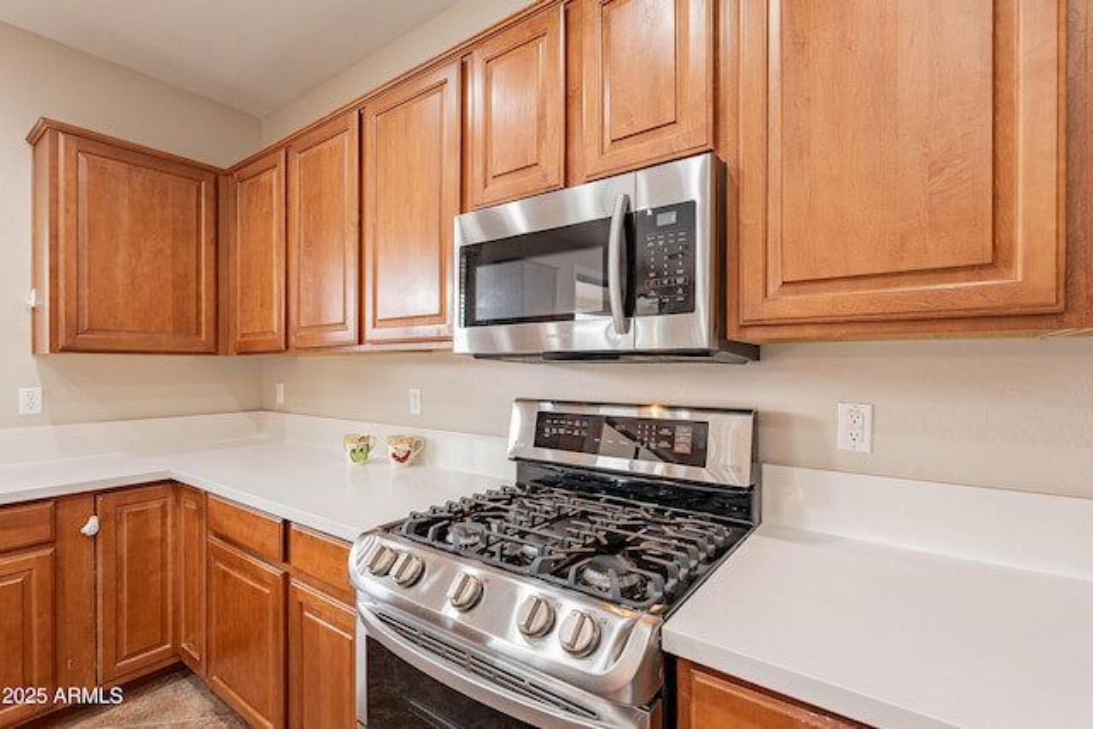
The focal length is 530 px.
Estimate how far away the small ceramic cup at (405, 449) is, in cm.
208.6
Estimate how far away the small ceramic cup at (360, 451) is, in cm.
217.8
